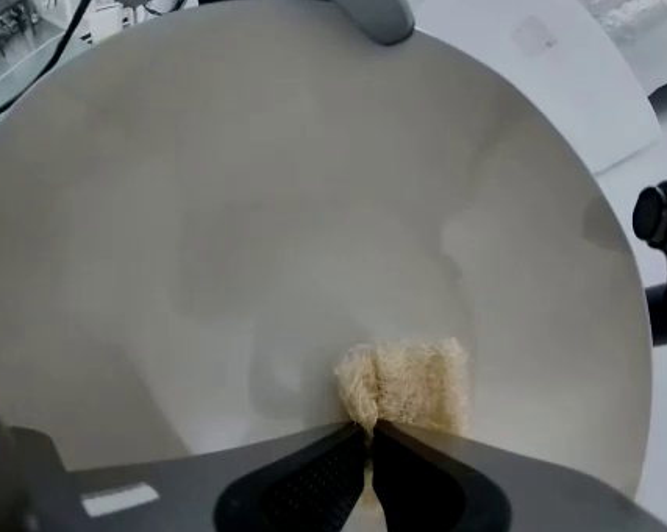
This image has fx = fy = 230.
Query: Please give distance of the sponge at pixel (x=405, y=379) from the pan at pixel (x=252, y=195).
Result: 4.4 inches
Query: Does pixel (x=489, y=269) sit beyond the 5 inches mark from the camera?
Result: no
Query: Looking at this photo, what's the depth of the pan at pixel (x=252, y=195)?
Result: 4.1 inches
Query: How far apart are pixel (x=292, y=139) and pixel (x=422, y=170) in real space, point to point?
Result: 2.4 inches
Query: I'm wondering how far pixel (x=489, y=269) is from pixel (x=506, y=284).
Result: 0.5 inches
Query: Can you measure pixel (x=161, y=319) to pixel (x=349, y=492)?
Result: 4.6 inches
Query: depth from camera for pixel (x=506, y=284)
Result: 3.7 inches
Query: Camera distance of the sponge at pixel (x=405, y=379)?
Result: 4.0 inches
